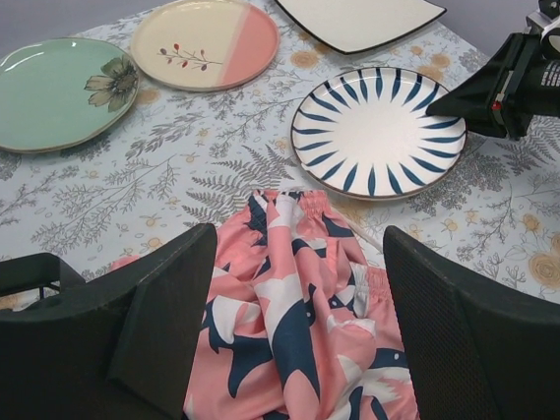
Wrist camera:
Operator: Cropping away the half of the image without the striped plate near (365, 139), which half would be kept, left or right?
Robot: right
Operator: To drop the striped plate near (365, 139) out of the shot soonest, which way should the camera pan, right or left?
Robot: left
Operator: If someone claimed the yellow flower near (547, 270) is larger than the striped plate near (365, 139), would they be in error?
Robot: yes
